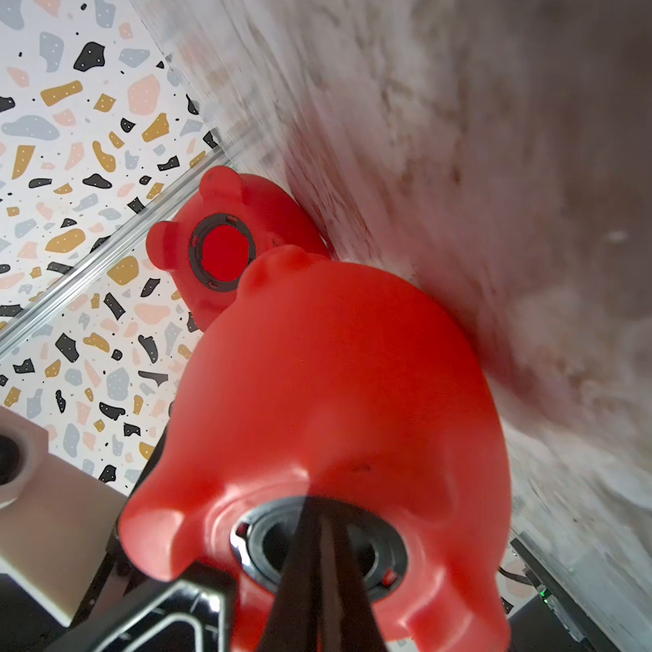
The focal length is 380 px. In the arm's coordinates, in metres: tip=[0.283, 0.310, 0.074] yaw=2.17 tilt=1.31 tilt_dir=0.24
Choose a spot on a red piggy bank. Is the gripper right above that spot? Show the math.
Red piggy bank: at (240, 216)
Going straight down, the gripper lands at: (322, 529)
Gap right in the image ≈ -0.111 m
Gap up in the image ≈ -0.131 m (measured in the arm's xy plane; from this camera angle, the point appears above the landing spot)
Image right, in the arm's axes = (cos(yaw), sin(yaw)) = (cos(2.17), sin(2.17)) = (-0.564, 0.826)
Image up, in the arm's axes = (-sin(yaw), cos(yaw)) = (-0.826, -0.564)
Move = gap right * image right + gap up * image up = -0.111 * (-0.564, 0.826) + (-0.131) * (-0.826, -0.564) = (0.171, -0.018) m
Target = tip + move = (0.283, 0.310) + (0.171, -0.018) = (0.454, 0.292) m
Length of the move = sqrt(0.171^2 + (-0.018)^2) = 0.172 m
Lined up (within 0.02 m)? 0.172 >= 0.02, so no
